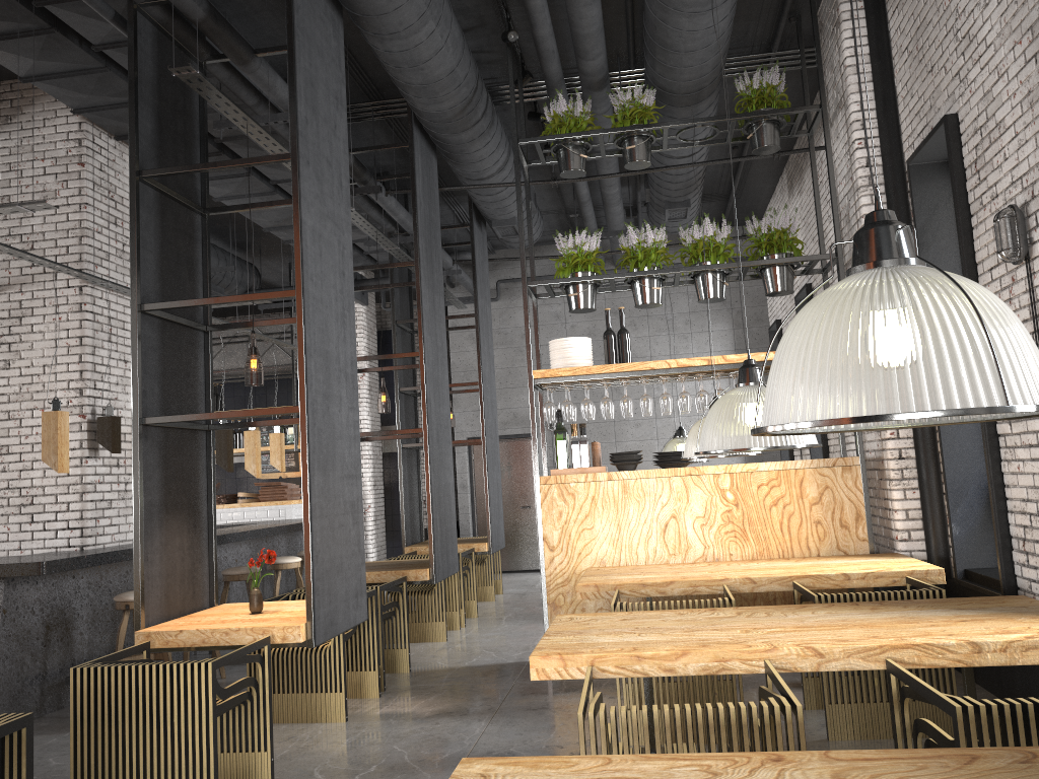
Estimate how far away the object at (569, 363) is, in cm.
697.2
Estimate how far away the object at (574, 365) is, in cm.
697.2
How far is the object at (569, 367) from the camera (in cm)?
696.8
